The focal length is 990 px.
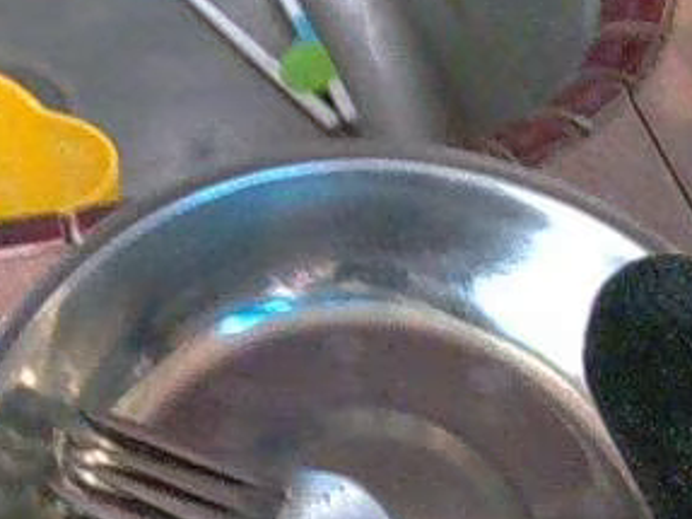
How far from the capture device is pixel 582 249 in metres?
0.185

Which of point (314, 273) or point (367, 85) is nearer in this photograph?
point (314, 273)

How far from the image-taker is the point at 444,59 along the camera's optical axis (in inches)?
15.48

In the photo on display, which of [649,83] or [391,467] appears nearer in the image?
[391,467]

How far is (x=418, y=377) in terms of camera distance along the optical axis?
7.72 inches

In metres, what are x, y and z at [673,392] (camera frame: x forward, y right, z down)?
(0.091, 0.029, 0.012)

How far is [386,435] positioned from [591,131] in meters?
0.096

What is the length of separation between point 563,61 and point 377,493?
0.152m

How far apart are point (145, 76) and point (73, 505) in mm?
302

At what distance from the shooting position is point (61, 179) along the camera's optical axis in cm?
35.1

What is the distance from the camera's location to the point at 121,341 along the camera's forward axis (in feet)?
0.579

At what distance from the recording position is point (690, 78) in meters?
0.253

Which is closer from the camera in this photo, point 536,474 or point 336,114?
point 536,474

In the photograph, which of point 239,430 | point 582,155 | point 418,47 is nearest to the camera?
point 239,430

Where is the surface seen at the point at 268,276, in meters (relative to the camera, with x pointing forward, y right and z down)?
(0.187, -0.015, 0.003)

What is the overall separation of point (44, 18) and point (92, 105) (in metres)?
0.059

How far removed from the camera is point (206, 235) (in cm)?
17.9

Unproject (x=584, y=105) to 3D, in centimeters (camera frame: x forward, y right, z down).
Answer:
(24.6, 5.7, -3.8)

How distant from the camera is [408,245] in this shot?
19.1cm

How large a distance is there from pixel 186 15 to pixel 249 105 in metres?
0.063

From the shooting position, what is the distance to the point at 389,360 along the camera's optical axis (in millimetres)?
196

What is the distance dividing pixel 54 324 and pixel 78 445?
24 millimetres

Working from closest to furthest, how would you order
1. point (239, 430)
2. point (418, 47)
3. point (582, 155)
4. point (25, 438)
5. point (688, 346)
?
point (688, 346) → point (25, 438) → point (239, 430) → point (582, 155) → point (418, 47)
